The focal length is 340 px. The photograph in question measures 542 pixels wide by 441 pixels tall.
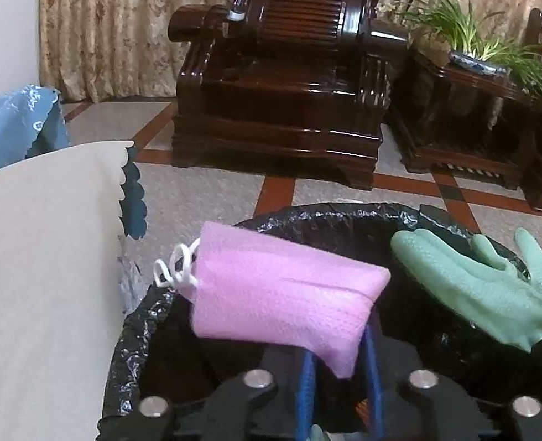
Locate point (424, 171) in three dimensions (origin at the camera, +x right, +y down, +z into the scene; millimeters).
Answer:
(676, -224, 1399)

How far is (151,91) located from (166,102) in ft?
0.600

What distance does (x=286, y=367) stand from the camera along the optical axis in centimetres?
8.3

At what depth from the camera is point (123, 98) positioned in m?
2.039

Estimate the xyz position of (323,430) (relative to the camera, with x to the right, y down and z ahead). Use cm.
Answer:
(4.9, 23.5, 32.7)

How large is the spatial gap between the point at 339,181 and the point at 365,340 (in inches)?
48.65

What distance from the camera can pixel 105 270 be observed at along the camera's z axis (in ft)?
0.891

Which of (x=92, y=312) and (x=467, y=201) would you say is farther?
(x=467, y=201)

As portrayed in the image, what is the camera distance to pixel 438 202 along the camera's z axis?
47.87 inches

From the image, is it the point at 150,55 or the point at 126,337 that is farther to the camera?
the point at 150,55

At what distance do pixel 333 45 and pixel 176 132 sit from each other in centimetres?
83.8

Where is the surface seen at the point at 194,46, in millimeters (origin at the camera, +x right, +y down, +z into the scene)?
(-315, -646, 1149)

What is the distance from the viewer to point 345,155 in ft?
3.917

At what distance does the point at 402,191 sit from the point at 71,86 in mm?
2234

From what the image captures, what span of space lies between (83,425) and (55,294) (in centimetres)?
11.7

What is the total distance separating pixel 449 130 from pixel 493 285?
162.2cm

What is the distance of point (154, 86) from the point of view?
1.989 m

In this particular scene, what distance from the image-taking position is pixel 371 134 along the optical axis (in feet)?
3.740

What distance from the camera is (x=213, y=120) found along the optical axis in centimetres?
120.0

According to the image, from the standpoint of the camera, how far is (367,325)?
95 mm

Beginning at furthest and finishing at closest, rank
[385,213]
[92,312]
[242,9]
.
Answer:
[242,9] > [385,213] > [92,312]

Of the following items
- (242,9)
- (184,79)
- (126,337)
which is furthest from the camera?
(242,9)
